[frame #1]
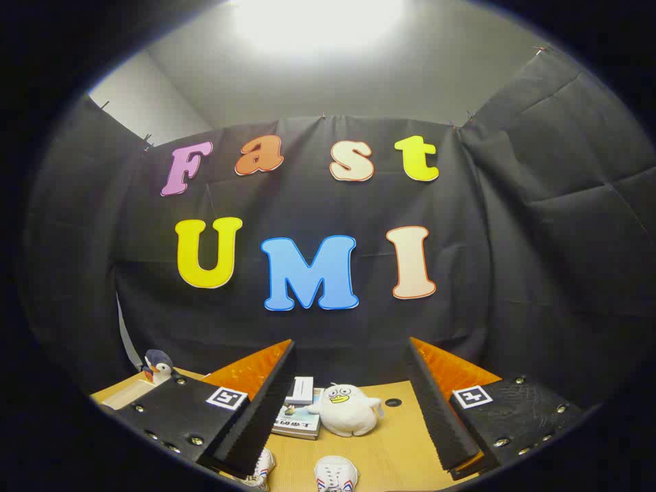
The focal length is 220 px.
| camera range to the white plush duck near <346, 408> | 40.1 cm. |
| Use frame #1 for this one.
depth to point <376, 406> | 42.2 cm. |
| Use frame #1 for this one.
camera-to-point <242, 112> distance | 225.3 cm. |
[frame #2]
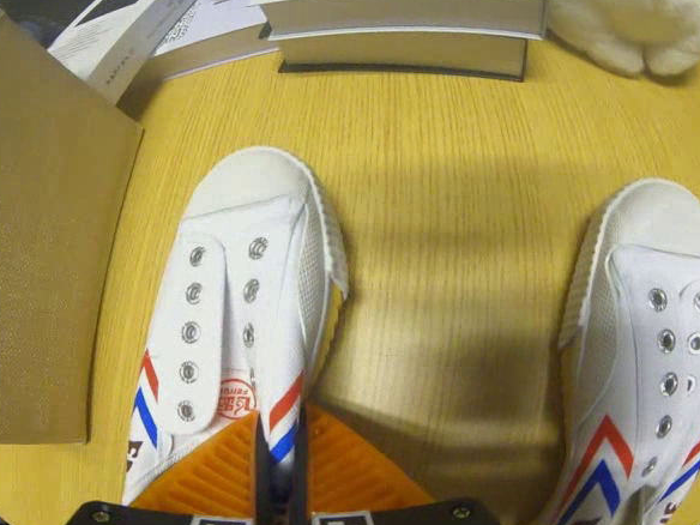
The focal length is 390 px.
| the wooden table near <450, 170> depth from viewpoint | 20.3 cm. |
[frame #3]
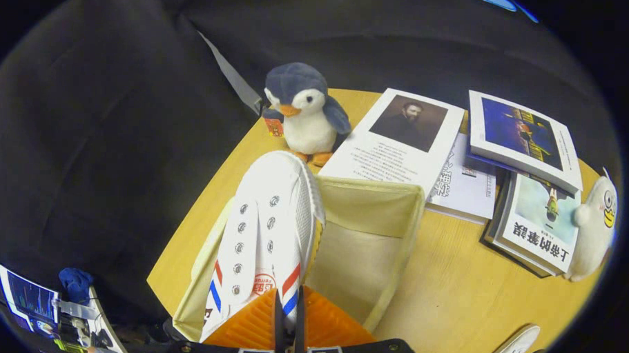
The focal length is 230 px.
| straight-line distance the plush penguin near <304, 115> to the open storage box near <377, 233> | 24.6 cm. |
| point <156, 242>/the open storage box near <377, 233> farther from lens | Point <156, 242>. |
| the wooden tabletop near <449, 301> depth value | 24.0 cm. |
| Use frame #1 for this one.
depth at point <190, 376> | 68.6 cm. |
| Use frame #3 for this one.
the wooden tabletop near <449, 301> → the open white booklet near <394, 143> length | 30.0 cm. |
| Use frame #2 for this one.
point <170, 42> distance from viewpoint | 25.8 cm. |
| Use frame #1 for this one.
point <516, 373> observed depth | 41.4 cm. |
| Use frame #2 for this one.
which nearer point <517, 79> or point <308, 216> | Point <308, 216>. |
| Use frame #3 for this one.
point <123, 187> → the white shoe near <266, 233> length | 90.1 cm. |
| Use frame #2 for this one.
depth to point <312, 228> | 14.3 cm. |
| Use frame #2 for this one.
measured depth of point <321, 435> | 11.7 cm. |
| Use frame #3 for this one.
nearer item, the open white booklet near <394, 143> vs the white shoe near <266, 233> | The white shoe. |
